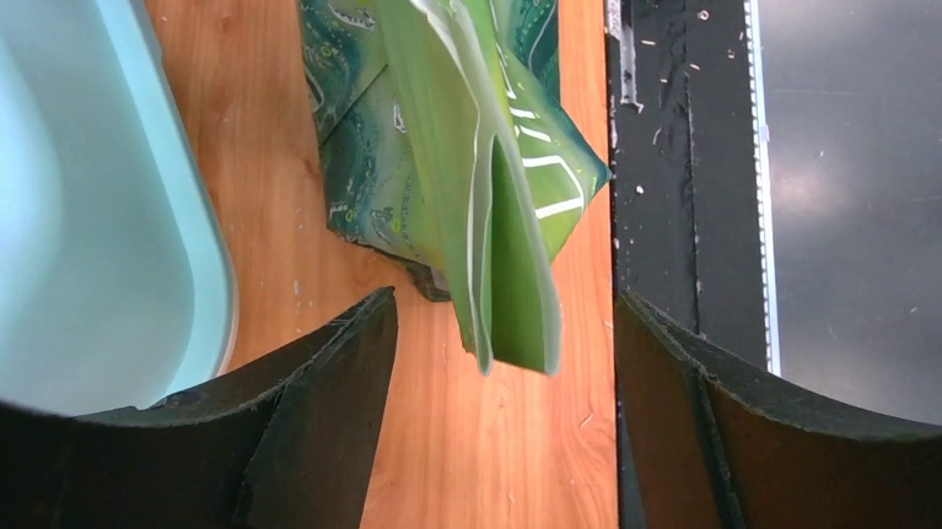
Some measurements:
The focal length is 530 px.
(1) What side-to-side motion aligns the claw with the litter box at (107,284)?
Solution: Maybe 138 millimeters to the left.
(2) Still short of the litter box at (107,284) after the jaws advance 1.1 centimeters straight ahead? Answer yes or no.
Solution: Yes
